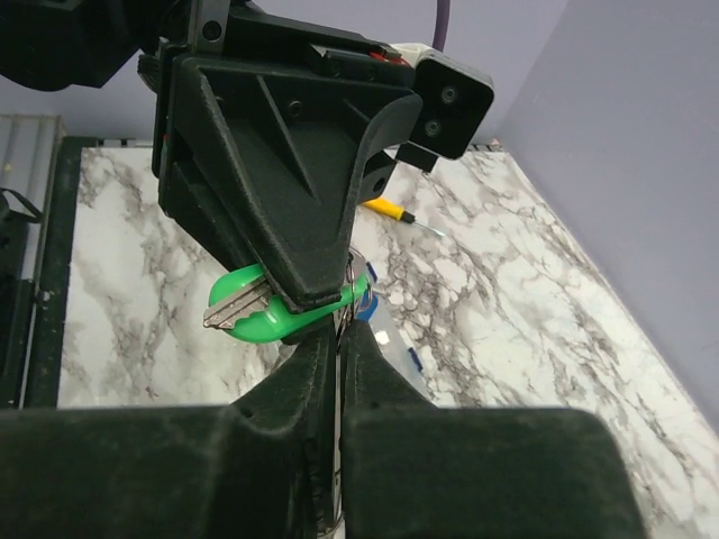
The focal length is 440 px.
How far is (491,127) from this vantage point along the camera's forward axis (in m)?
0.864

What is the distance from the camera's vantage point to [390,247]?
1.991ft

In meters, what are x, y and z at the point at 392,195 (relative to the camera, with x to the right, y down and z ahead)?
(0.045, -0.118, 0.676)

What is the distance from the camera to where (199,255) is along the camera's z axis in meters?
0.524

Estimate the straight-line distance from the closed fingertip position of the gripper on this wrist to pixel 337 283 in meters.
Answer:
0.041

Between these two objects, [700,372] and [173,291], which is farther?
[700,372]

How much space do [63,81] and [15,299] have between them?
32.5cm

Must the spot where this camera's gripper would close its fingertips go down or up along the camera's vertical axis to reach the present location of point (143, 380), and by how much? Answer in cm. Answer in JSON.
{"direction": "down", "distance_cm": 8.4}

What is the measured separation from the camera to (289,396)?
8.2 centimetres

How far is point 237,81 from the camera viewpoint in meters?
0.136

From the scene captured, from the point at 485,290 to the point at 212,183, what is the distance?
0.519m

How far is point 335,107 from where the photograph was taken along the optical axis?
16.4 cm

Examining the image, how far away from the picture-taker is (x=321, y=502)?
70 mm

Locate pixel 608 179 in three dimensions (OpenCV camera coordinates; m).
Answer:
(0.374, -0.143, 0.666)

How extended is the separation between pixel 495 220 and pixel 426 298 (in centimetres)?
21.9

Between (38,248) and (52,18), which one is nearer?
(52,18)

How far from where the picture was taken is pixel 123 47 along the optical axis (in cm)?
21.7

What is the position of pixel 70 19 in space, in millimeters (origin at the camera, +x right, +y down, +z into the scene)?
(-125, -108, 186)

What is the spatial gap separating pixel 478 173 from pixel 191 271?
507mm

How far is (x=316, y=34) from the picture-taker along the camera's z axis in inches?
6.49

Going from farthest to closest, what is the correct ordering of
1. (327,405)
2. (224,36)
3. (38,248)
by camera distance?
(38,248) > (224,36) > (327,405)

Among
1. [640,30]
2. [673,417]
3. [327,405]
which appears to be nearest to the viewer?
[327,405]

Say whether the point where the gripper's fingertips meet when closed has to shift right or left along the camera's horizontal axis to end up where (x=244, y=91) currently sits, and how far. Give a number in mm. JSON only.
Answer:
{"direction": "left", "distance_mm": 32}

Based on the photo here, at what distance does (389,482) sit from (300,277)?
0.081 metres

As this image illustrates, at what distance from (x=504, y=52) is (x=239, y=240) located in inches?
30.01

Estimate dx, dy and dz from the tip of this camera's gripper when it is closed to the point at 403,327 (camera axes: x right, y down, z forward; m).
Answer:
(0.055, 0.046, 0.381)
